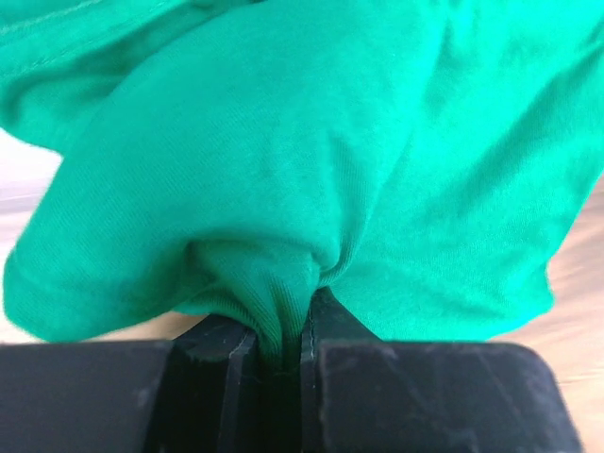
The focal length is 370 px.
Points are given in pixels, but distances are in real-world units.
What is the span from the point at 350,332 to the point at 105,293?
0.073m

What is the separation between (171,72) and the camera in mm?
112

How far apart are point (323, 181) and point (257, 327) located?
59mm

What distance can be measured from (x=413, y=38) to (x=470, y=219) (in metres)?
0.083

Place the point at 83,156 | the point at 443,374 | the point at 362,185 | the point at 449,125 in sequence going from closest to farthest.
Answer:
the point at 443,374 < the point at 83,156 < the point at 362,185 < the point at 449,125

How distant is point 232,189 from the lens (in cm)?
11.1

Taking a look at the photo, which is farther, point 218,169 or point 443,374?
point 218,169

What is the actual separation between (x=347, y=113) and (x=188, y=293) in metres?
0.082

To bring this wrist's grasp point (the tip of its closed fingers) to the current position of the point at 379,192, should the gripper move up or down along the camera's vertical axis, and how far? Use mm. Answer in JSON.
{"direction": "up", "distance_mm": 33}

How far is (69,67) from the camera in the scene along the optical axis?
0.112 metres

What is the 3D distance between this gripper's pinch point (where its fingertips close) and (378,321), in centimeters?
4.9

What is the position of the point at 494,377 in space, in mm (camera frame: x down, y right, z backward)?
(13, 16, -32)

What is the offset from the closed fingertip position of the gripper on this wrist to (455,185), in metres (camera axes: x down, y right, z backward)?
(-0.038, 0.076, -0.022)

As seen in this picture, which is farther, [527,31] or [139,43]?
[527,31]

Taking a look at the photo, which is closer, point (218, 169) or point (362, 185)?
point (218, 169)

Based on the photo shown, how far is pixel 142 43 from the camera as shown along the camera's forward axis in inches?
4.62

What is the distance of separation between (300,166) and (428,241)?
8.0 centimetres

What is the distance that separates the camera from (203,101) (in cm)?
11.2

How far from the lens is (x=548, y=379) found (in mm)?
33

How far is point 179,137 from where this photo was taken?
10.8 cm

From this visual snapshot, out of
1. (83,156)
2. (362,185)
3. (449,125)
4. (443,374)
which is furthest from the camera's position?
(449,125)

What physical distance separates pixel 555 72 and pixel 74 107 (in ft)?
0.688

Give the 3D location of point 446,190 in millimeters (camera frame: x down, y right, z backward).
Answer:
(-19, 66, -170)

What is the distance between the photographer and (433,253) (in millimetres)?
169

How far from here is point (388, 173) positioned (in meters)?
0.148

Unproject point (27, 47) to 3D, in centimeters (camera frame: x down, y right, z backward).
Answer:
(-5.3, -8.0, -10.6)

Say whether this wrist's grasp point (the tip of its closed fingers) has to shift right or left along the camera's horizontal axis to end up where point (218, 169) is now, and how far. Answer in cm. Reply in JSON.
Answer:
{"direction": "left", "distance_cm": 2.0}
